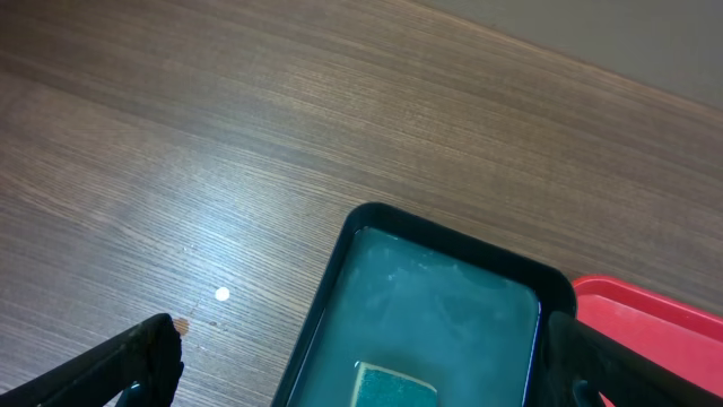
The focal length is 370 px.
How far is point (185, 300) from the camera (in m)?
0.290
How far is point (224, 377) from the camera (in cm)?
27.2
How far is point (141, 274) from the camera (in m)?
0.295
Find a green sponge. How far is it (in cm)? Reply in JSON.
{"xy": [385, 389], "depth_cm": 25.0}
